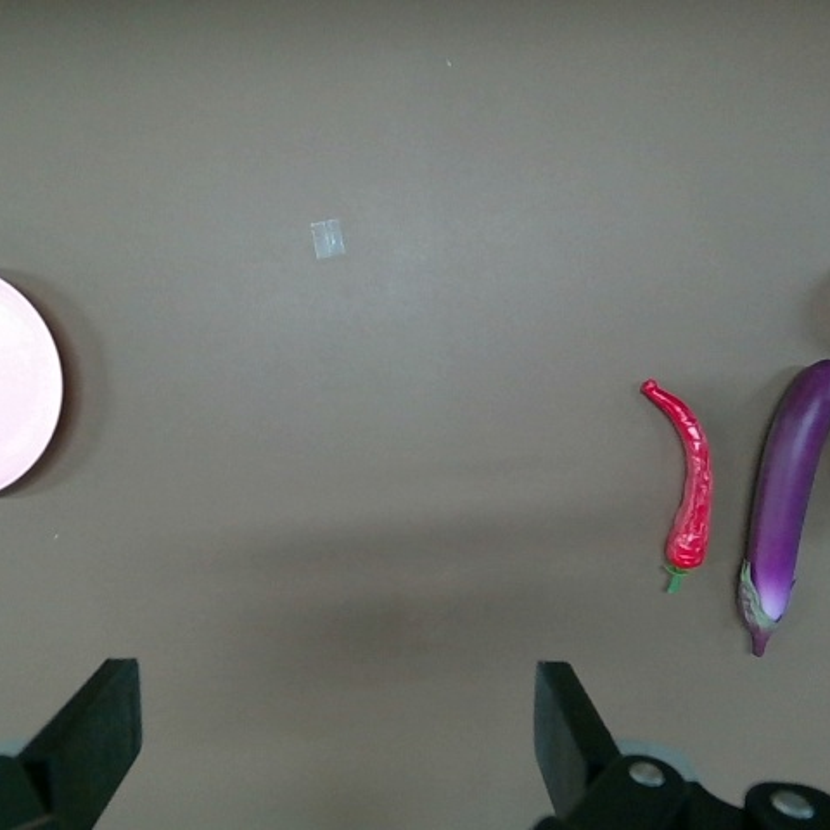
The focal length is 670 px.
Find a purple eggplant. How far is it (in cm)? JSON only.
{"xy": [798, 433], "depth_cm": 52.2}
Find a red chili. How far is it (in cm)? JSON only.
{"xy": [685, 545], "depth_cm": 54.4}
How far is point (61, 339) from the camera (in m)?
0.574
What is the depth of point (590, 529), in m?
0.570
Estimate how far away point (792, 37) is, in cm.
53.3
